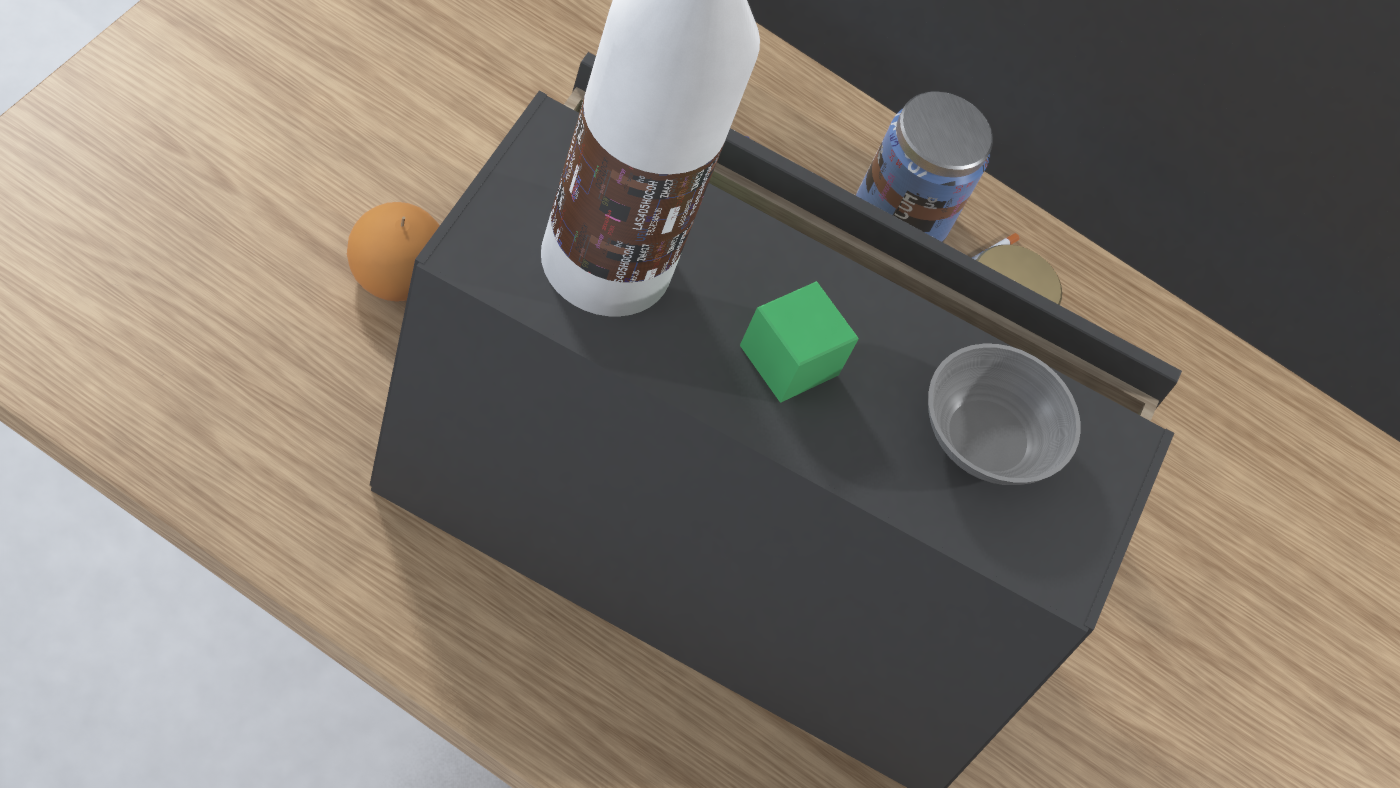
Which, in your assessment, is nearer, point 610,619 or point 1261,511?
point 610,619

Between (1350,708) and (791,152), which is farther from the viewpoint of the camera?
(791,152)

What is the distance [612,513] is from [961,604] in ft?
0.854

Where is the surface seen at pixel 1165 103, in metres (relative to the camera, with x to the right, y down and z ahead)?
(0.421, -0.263, 1.885)

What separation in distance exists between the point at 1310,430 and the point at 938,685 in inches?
22.39

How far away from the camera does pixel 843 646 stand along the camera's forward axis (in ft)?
4.779

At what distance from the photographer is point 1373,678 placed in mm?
1716

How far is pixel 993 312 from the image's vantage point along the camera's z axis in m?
1.472

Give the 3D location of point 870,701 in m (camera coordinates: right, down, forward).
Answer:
(0.122, 0.221, 1.497)

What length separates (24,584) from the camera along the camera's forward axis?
243.8cm

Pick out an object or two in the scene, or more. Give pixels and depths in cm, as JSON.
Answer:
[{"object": "bowl", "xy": [1003, 414], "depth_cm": 137.9}]

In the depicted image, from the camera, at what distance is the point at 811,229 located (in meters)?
1.480

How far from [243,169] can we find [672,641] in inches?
21.13

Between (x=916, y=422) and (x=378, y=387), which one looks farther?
(x=378, y=387)

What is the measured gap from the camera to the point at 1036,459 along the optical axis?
1359 mm

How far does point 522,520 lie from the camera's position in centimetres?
152.4

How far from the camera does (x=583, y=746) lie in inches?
60.10

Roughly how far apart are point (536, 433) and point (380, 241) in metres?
0.286
